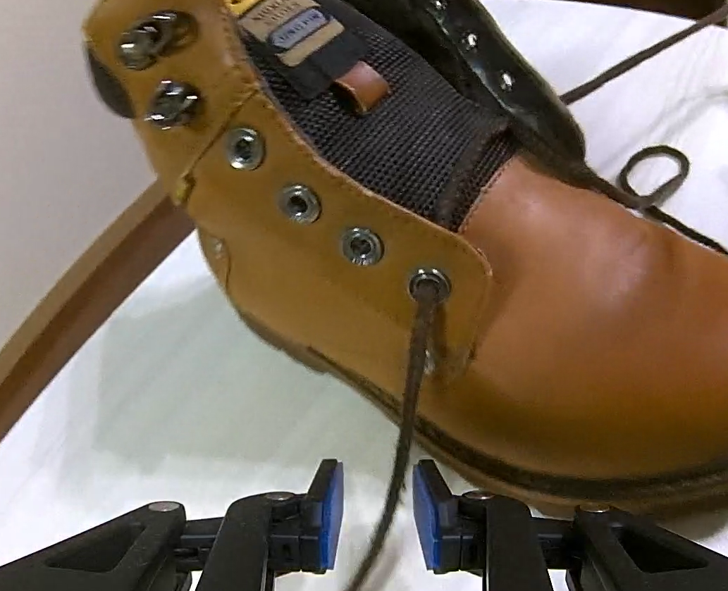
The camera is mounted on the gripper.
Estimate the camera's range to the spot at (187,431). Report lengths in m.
0.243
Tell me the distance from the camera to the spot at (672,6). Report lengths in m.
1.947
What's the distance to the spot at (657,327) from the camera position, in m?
0.138
